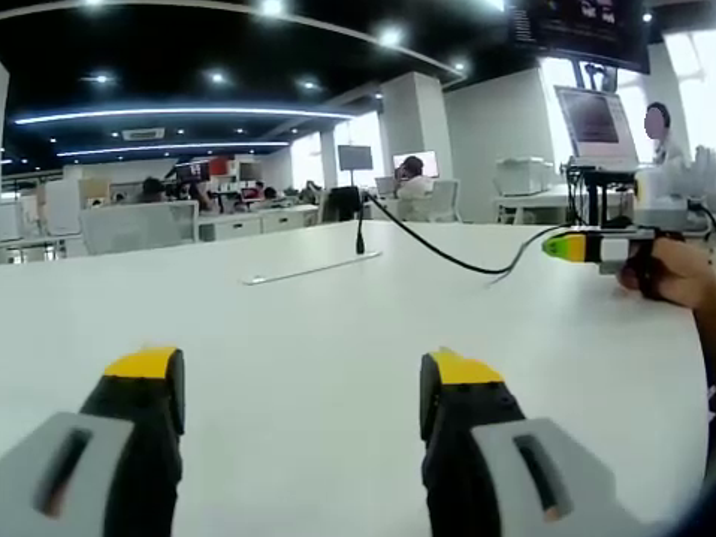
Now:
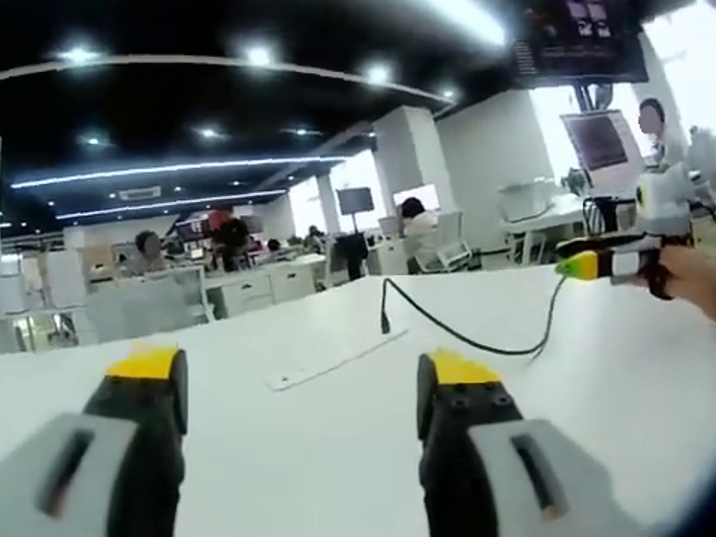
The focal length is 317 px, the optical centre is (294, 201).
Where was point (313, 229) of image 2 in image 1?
[310, 183]
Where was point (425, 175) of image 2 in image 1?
[426, 142]
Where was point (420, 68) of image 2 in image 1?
[431, 36]
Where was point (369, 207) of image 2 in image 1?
[368, 165]
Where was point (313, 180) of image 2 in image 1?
[316, 135]
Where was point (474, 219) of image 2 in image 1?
[469, 190]
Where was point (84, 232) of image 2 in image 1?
[83, 170]
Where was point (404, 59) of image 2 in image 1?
[416, 26]
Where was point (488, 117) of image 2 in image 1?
[495, 94]
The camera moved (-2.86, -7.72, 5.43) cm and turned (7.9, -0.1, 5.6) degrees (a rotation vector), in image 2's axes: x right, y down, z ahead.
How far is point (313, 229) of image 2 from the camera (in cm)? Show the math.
Match in image 1: (310, 183)
Lens distortion: small
With the camera's turn undone = (310, 183) rotated by (-7.9, 0.1, -5.6) degrees = (311, 225)
Shift in y = 225 - 229 = -4 px, too small to triangulate
Estimated depth ≈ 576.0 cm
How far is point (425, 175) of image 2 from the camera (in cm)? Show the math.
Match in image 1: (426, 142)
Lens distortion: too large to triangulate
Estimated depth ≈ 410.5 cm
